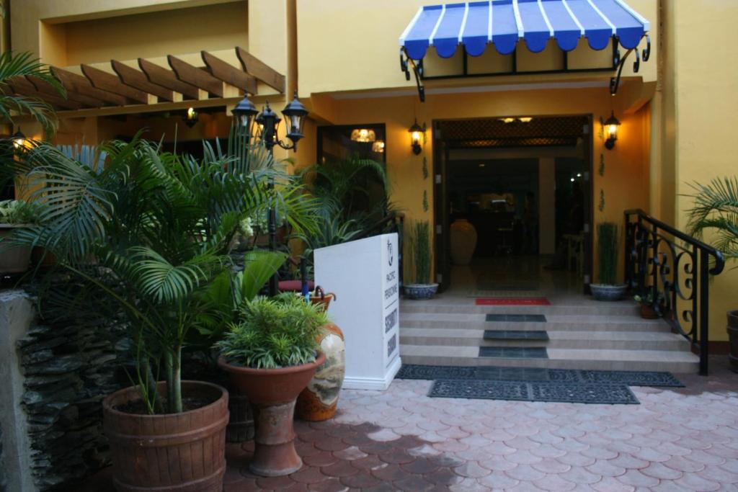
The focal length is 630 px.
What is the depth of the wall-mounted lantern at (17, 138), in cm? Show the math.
Opposite edges: (13, 132), (22, 146)
Actual span ≈ 9.2 cm
Span in pixels = √((22 − 13)² + (146 − 132)²) = 17 px
Depth = focal length × actual span ÷ span in pixels = 630 × 9.2 ÷ 17 = 340.9 cm
